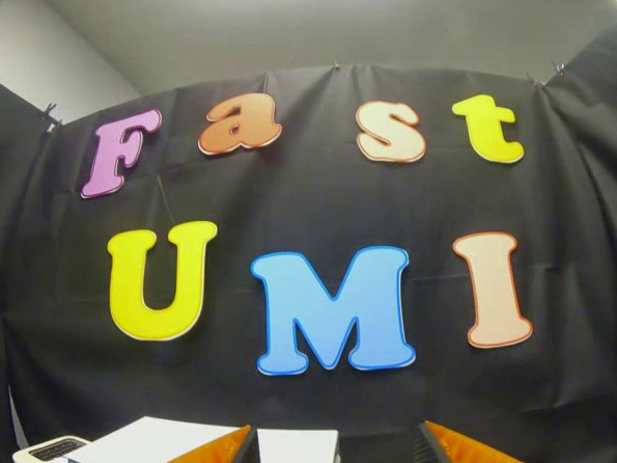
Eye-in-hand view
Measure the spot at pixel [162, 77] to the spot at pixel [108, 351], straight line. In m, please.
2.247 metres.
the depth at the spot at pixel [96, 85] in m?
1.766 metres.
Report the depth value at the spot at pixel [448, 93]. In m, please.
0.899 metres.
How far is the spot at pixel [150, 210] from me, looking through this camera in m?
0.814 metres.
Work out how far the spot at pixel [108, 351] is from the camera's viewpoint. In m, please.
0.693 metres.
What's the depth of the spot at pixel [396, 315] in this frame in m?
0.692 metres.
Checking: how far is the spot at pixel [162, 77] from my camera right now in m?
2.073 metres.
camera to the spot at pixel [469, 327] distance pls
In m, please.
0.659 metres.
